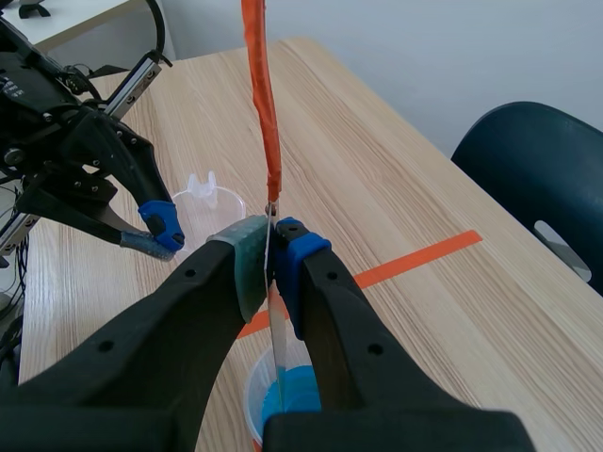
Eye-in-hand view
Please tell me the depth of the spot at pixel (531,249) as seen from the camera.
45.1 cm

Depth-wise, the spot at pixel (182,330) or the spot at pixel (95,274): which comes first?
The spot at pixel (182,330)

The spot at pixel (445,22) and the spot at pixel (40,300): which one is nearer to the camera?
The spot at pixel (40,300)

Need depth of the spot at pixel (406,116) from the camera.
115.3 cm

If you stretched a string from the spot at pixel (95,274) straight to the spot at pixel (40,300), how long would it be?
6.3 cm

